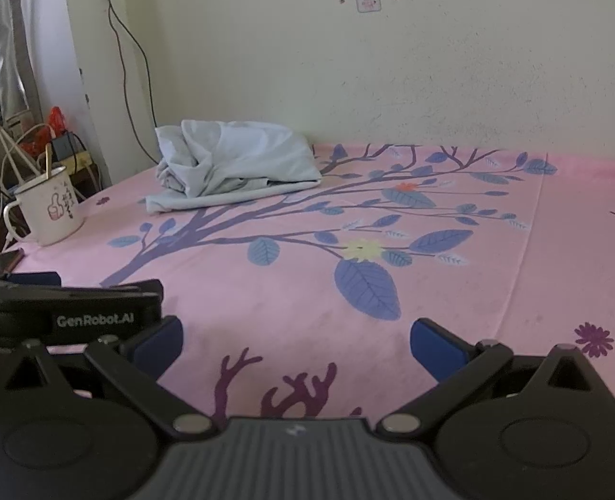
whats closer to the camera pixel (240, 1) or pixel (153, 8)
pixel (240, 1)
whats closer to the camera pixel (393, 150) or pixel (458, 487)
pixel (458, 487)
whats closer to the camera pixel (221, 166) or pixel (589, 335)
pixel (589, 335)
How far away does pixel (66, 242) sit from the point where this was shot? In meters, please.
about 0.390 m
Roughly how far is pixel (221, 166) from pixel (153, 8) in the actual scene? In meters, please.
about 0.470 m
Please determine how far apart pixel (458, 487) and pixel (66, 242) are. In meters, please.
about 0.488 m
